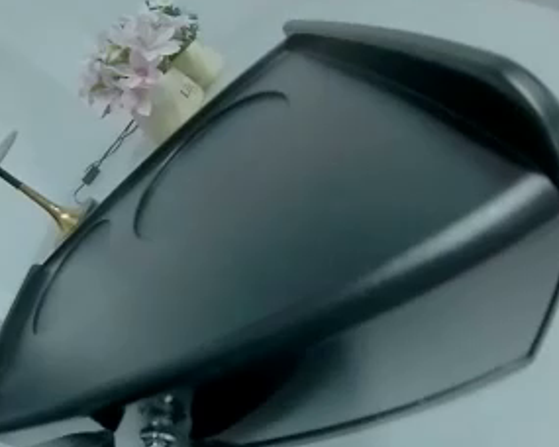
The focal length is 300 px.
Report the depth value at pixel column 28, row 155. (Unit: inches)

31.7 inches

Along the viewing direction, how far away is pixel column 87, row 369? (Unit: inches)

3.2 inches

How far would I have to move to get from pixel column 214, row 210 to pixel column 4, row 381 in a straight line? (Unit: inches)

5.7 inches

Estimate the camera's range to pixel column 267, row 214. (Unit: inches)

3.9 inches

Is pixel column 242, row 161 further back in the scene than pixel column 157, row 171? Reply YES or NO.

NO

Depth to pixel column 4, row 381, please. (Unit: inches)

3.6 inches

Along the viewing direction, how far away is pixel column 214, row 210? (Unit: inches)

4.3 inches

